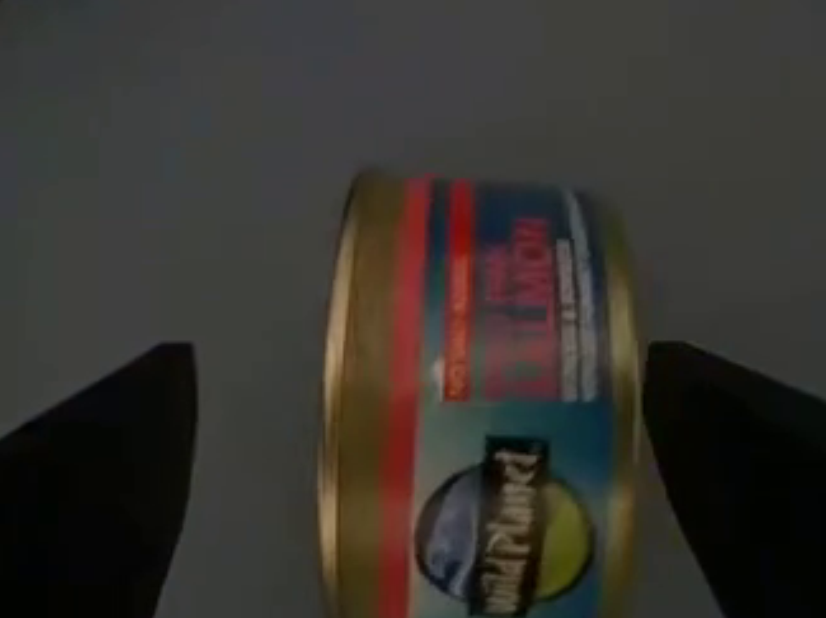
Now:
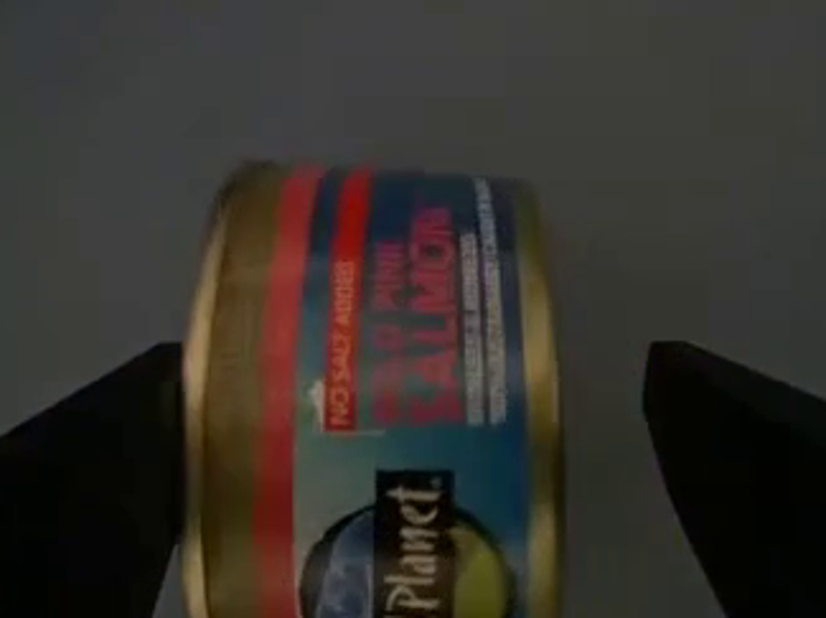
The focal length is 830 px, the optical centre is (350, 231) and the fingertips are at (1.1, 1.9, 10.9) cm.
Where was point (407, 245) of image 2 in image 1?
[511, 248]
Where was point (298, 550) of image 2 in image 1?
[416, 499]
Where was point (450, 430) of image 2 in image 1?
[548, 405]
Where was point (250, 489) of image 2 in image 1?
[378, 447]
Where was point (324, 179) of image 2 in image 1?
[434, 188]
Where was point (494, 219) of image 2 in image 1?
[584, 229]
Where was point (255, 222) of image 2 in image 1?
[380, 224]
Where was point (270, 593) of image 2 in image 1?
[390, 534]
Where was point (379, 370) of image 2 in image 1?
[490, 352]
